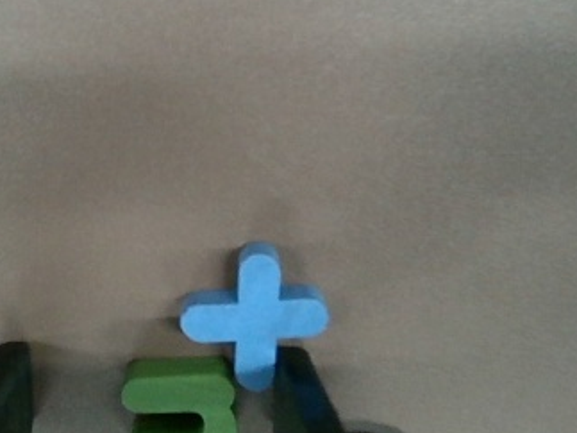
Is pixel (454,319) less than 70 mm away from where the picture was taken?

no

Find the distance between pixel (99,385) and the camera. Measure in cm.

15.2 cm

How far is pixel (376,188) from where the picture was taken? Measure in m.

0.145 m

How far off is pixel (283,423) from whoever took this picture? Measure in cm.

14.9 cm

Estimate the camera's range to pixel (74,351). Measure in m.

0.149 m

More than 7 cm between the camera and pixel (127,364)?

yes

